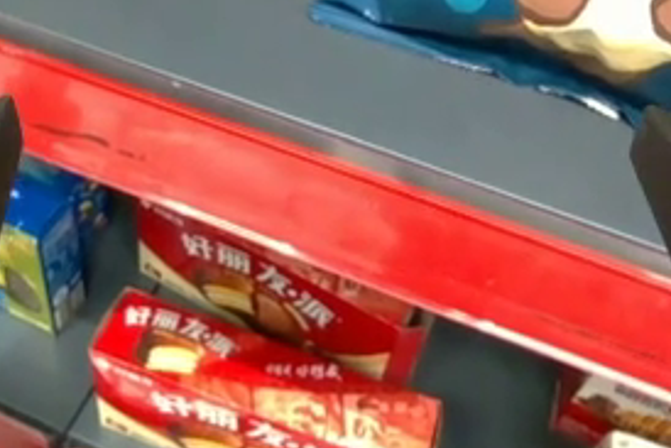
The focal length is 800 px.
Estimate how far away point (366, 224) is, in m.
0.28
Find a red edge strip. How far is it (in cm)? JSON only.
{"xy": [493, 275], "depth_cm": 26.6}
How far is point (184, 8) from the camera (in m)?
0.32
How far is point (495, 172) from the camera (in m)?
0.27
